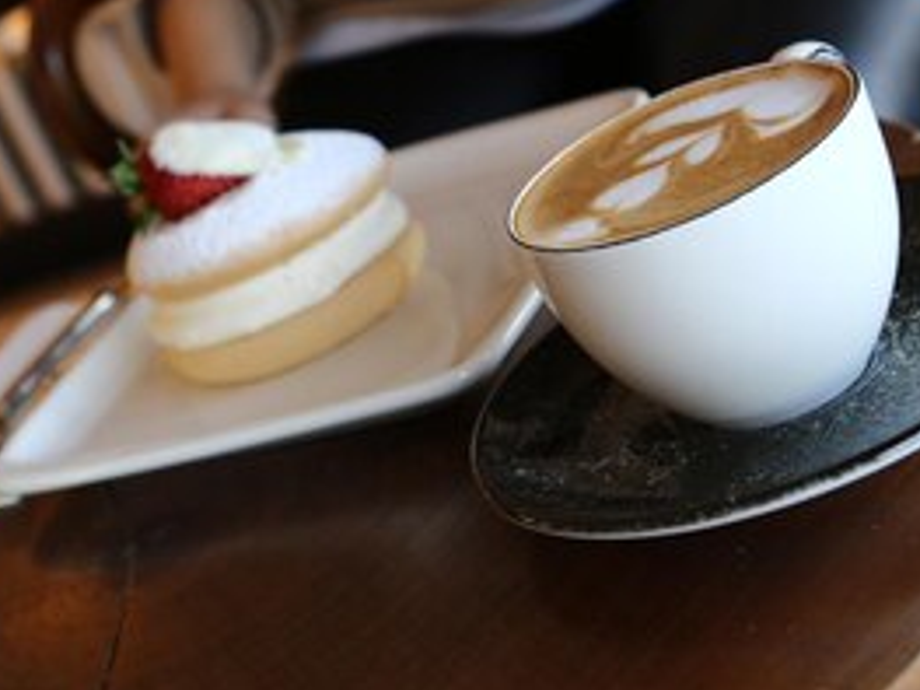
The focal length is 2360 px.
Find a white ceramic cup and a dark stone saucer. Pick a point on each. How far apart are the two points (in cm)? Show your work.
White ceramic cup: pixel (739, 274), depth ≈ 53.9 cm
Dark stone saucer: pixel (900, 401), depth ≈ 55.3 cm
Gap across the image ≈ 5.1 cm
Depth gap = 55.3 - 53.9 = 1.4 cm
Distance = √(gap across the image² + depth gap²) = √(5.1² + 1.4²) = 5.3 cm
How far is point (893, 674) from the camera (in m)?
0.50
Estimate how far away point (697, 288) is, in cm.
54.2
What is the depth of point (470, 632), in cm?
56.7
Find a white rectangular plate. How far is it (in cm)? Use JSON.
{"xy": [348, 380], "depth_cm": 70.4}
